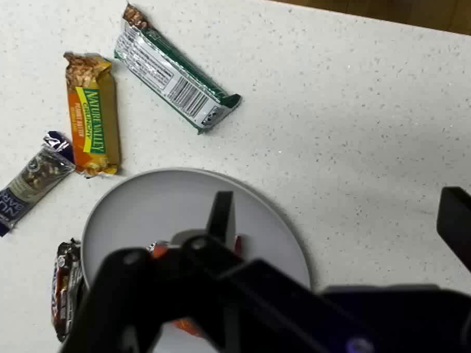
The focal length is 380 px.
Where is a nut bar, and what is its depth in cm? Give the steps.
Location: (151, 58)
Edge pixels: (122, 33), (223, 118)
Size in pixels = sqrt((223 - 122)^2 + (118 - 33)^2) = 132 px
Real size: about 11.9 cm
Depth = focal length * real size / size in pixels = 380 * 11.9 / 132 = 34.3 cm
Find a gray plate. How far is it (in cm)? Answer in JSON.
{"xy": [156, 205], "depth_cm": 41.3}
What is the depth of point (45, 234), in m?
0.461
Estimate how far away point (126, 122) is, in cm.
39.3
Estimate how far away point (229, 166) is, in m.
0.387
